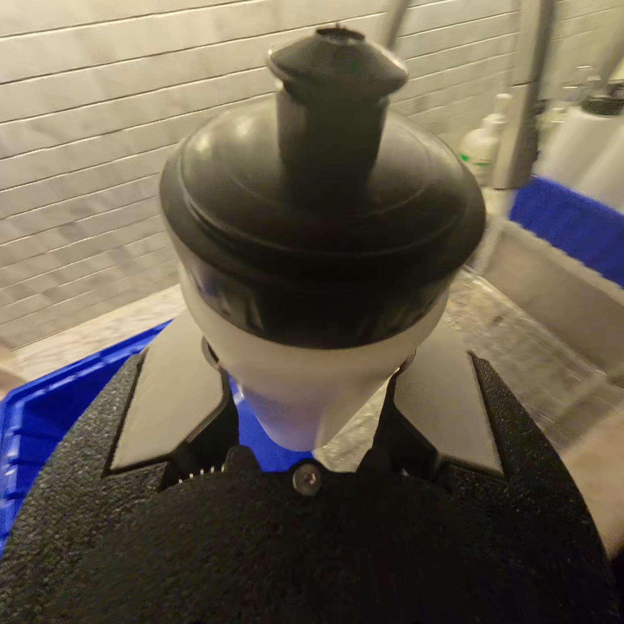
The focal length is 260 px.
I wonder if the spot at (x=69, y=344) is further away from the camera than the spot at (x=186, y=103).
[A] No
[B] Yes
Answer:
[B] Yes
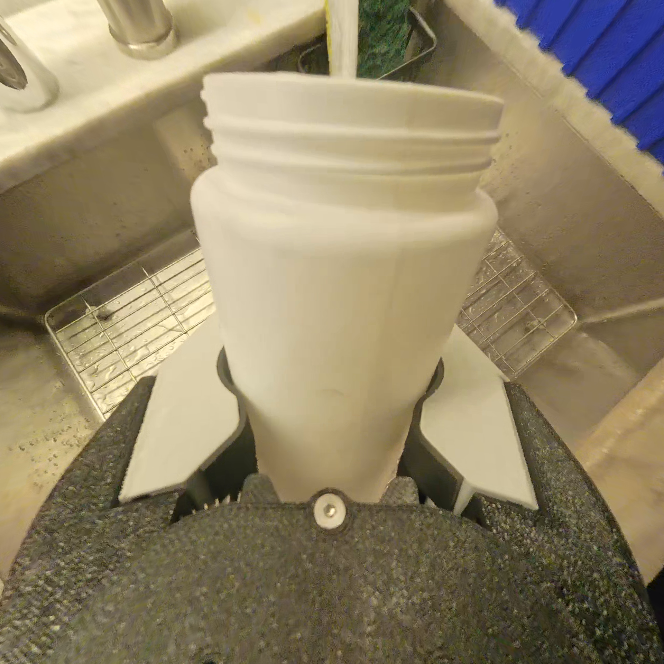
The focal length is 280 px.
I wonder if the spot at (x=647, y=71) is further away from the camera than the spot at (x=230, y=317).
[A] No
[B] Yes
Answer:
[B] Yes
